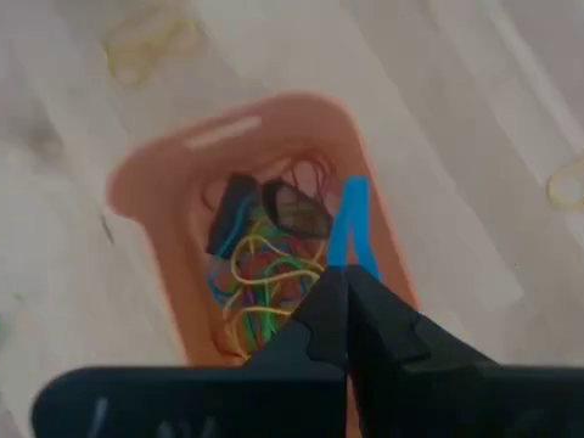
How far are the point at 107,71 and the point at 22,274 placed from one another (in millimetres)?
170

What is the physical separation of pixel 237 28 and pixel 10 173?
210mm

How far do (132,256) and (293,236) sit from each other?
0.13 m

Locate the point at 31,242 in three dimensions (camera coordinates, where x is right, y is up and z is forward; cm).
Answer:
(-20.2, -1.8, 30.6)

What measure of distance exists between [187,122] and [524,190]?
24.7cm

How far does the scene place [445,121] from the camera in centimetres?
27.8

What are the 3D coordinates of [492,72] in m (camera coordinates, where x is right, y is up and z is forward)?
(0.141, 0.104, 0.275)

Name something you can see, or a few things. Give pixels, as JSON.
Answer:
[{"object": "blue rubber band", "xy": [355, 225]}]

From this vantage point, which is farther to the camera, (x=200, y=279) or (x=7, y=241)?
(x=7, y=241)

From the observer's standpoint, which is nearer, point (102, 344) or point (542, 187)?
point (542, 187)

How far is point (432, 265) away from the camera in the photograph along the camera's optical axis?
0.904 ft

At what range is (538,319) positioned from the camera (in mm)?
267

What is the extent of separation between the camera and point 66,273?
303 mm

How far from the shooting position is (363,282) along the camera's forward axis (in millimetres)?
89

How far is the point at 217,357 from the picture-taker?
0.26 m

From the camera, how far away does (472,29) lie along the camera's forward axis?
0.910 feet

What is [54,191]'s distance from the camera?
12.04 inches
